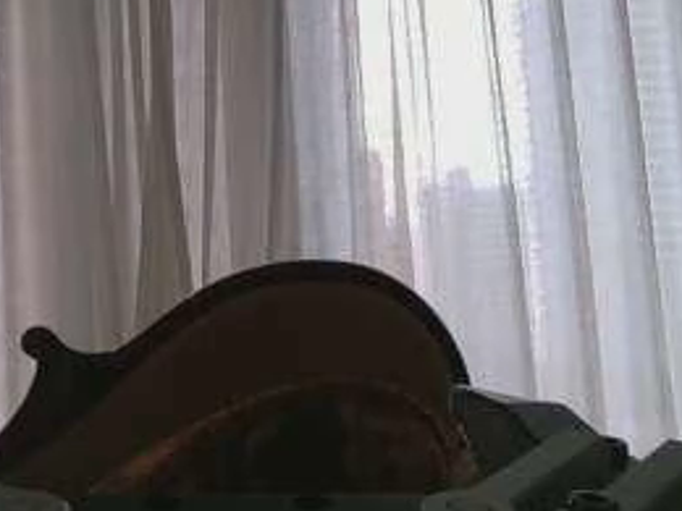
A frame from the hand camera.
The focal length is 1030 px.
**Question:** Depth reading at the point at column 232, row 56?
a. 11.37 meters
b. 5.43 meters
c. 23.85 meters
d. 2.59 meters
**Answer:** d.

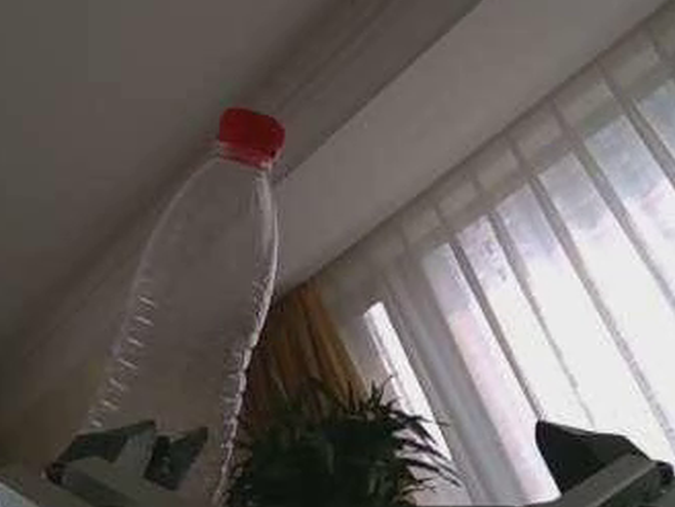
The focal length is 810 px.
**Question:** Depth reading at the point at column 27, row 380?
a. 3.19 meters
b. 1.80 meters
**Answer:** a.

